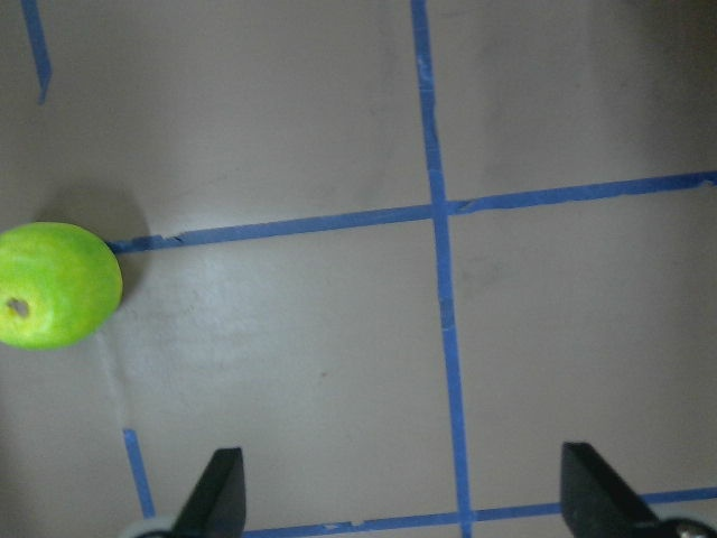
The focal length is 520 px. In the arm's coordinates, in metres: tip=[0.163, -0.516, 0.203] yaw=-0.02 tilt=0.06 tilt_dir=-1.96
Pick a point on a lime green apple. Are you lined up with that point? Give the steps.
Lime green apple: at (61, 279)
Going straight down, the gripper lands at: (385, 300)
Error right in the image ≈ -0.193 m
Error up in the image ≈ 0.031 m
Image right, in the arm's axes = (cos(yaw), sin(yaw)) = (cos(-0.02), sin(-0.02)) = (1.000, -0.020)
Image up, in the arm's axes = (-sin(yaw), cos(yaw)) = (0.020, 1.000)
Move = error right × image right + error up × image up = -0.193 × (1.000, -0.020) + 0.031 × (0.020, 1.000) = (-0.192, 0.035) m
Goal = tip + move = (0.163, -0.516) + (-0.192, 0.035) = (-0.029, -0.481) m
Length of the move = √((-0.192)² + 0.035²) = 0.195 m
Lined up (within 0.02 m)? 0.195 ≥ 0.02, so no
